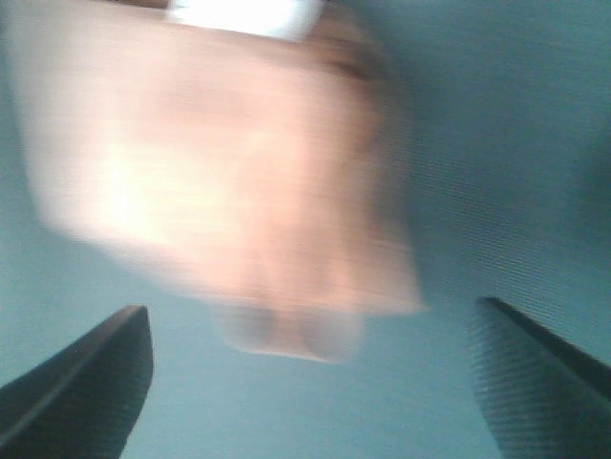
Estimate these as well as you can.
the point at (x=565, y=251) z distance from camera = 17.1 centimetres
nearest pick (the point at (x=479, y=347), the point at (x=544, y=214)) = the point at (x=479, y=347)
the point at (x=37, y=28) depth (from camera) = 30.7 centimetres
Distance (the point at (x=37, y=28), the point at (x=351, y=193)) = 24.0 centimetres
lens-to-point at (x=493, y=330) distance = 10.6 centimetres
camera depth of the point at (x=351, y=193) = 21.2 centimetres
sensor-to-point at (x=470, y=211) distance = 18.7 centimetres
the point at (x=479, y=347) to the point at (x=565, y=251) dist = 7.9 centimetres
